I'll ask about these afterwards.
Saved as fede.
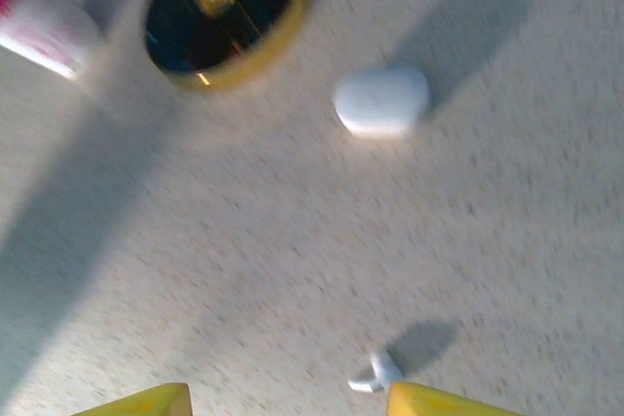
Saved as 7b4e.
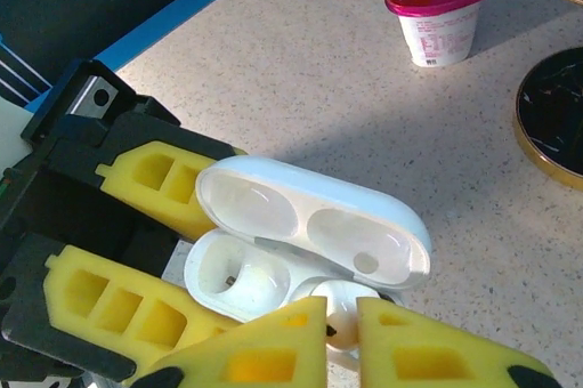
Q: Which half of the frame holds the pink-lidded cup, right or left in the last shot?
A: right
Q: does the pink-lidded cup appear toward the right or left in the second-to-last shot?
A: left
